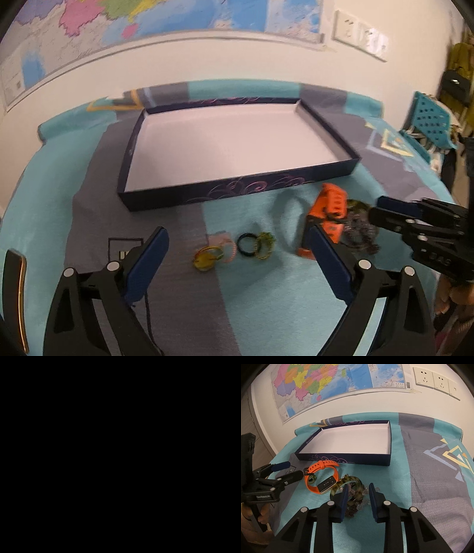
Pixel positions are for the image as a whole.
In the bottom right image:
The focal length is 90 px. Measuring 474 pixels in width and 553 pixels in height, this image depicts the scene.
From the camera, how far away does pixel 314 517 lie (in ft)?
0.205

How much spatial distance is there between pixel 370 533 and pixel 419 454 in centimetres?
19.5

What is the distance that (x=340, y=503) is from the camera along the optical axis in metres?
0.080

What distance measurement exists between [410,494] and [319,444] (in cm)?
32.1

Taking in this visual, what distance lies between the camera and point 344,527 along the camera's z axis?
110mm

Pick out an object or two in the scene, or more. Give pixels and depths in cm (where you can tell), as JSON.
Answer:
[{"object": "mottled green-brown bangle", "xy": [353, 480]}, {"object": "orange smartwatch", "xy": [322, 480], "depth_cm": 18.6}, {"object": "shallow dark-blue box", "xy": [342, 459], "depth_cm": 20.0}, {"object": "colourful wall map", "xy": [331, 383]}]

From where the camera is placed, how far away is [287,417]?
0.469 meters

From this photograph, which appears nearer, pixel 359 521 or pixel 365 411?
pixel 359 521

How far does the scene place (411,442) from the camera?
0.215 meters

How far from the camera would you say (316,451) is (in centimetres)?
27.3

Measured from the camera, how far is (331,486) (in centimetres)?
16.1

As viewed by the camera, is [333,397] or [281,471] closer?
[281,471]

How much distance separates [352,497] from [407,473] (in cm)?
11.2

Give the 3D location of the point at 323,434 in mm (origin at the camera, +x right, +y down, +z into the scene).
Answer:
(-159, -137, 368)

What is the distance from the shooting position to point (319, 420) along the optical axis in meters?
0.437

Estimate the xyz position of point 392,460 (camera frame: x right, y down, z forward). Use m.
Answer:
(0.076, -0.011, 0.187)

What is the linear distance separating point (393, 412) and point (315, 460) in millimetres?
339

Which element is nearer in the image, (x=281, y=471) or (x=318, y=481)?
(x=318, y=481)
